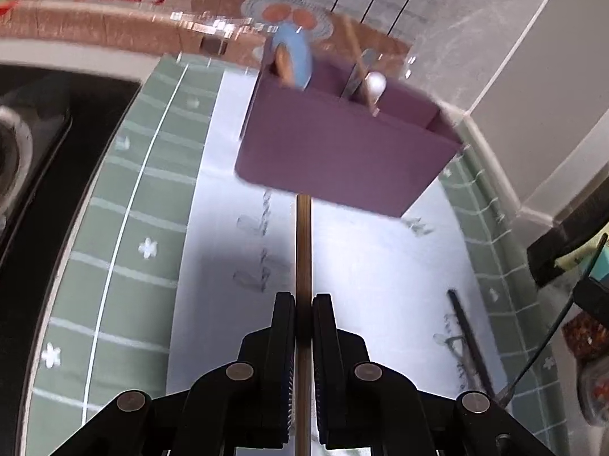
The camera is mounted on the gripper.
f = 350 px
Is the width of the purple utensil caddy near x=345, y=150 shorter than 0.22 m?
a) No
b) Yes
b
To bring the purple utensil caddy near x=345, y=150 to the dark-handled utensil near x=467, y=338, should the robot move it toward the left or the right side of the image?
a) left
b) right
b
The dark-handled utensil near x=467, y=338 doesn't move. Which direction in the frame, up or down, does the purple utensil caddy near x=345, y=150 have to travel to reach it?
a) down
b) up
a
